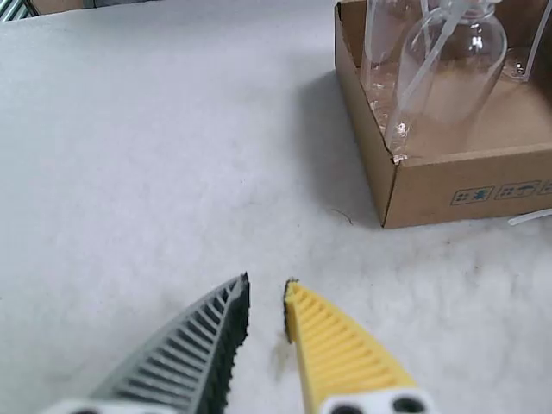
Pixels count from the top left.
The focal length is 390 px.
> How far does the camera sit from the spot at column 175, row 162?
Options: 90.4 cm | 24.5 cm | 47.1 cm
24.5 cm
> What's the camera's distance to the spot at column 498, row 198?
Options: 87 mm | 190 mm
190 mm
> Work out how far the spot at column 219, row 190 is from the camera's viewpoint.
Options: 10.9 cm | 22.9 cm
22.9 cm
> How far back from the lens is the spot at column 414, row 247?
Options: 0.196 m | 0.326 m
0.196 m
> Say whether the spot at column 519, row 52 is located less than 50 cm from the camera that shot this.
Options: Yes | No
Yes
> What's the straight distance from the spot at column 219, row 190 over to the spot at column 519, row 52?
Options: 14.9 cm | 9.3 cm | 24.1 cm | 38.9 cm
24.1 cm
